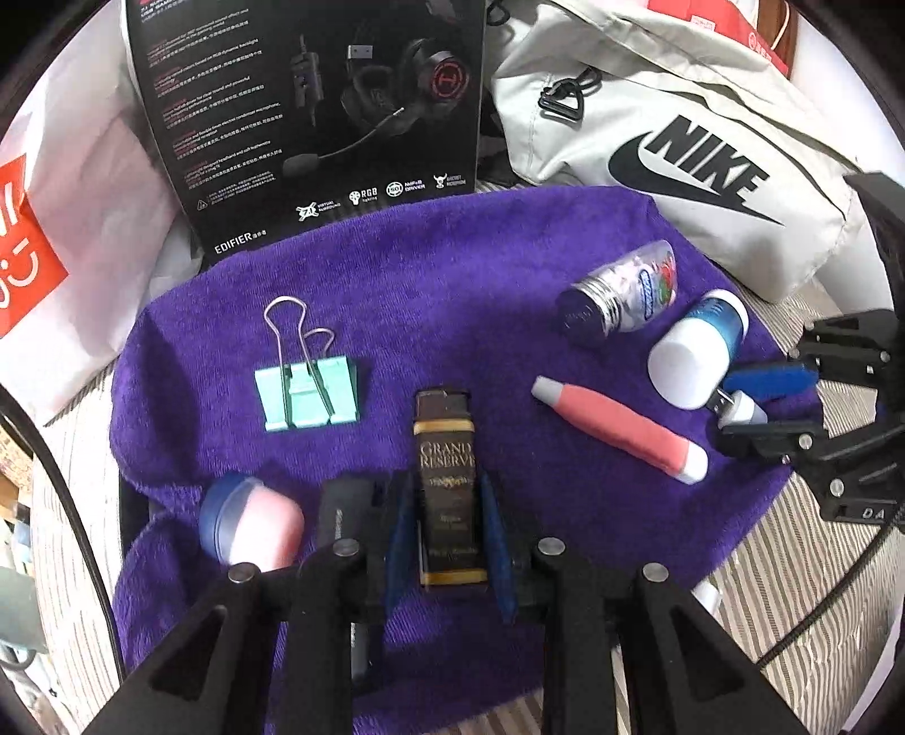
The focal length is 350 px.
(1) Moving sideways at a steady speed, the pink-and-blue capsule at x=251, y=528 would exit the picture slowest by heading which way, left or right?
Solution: right
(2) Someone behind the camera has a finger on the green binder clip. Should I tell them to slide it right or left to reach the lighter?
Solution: right
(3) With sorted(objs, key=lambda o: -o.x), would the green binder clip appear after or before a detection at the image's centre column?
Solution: after
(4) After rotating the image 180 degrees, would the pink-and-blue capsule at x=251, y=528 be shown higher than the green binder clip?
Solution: yes
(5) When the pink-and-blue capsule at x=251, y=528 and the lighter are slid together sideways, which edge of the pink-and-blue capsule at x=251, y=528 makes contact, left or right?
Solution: right
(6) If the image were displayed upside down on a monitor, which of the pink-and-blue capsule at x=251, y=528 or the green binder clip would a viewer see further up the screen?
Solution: the pink-and-blue capsule
